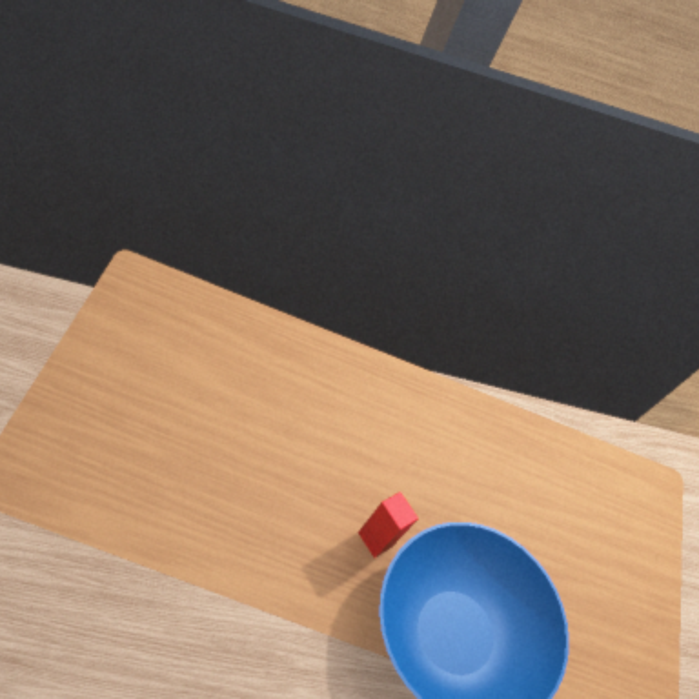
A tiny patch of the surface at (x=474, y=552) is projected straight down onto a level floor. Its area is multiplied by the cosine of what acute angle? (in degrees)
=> 52
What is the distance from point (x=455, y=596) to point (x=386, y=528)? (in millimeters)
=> 108
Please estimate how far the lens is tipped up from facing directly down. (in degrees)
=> 36
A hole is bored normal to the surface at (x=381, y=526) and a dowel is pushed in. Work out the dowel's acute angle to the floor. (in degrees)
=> 0
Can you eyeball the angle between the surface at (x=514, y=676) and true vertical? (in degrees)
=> 48
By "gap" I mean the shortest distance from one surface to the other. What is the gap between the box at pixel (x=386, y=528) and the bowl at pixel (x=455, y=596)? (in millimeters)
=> 8
